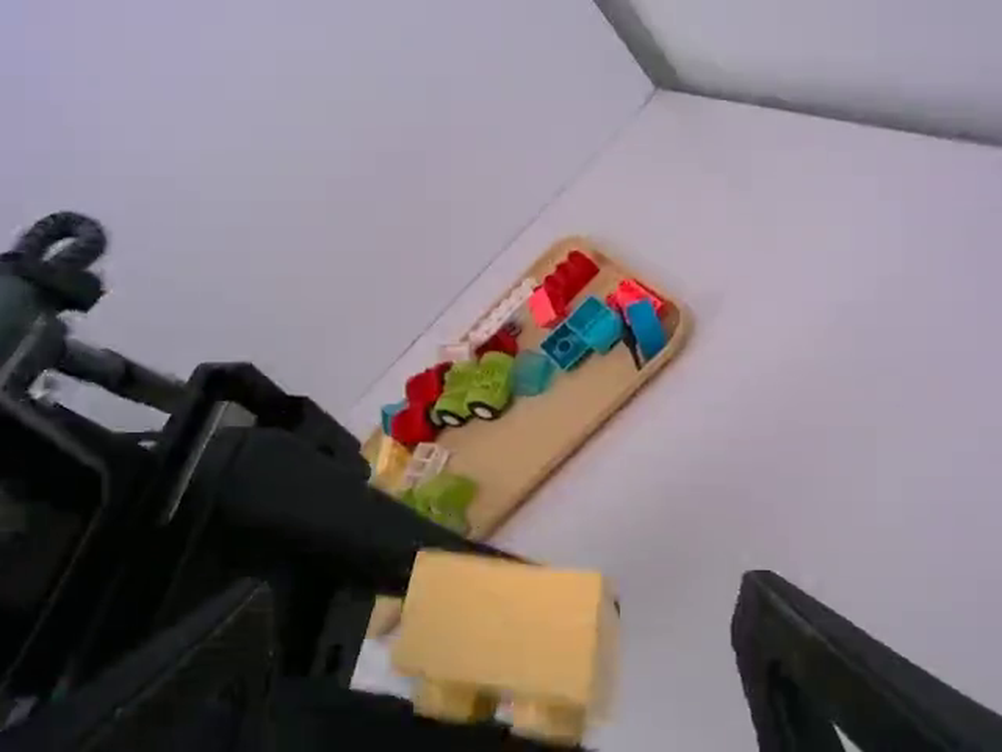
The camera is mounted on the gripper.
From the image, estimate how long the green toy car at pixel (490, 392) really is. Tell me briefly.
62 mm.
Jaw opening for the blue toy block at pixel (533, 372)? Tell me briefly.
Best guess: 36 mm.
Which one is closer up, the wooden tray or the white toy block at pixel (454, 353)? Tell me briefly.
Going with the wooden tray.
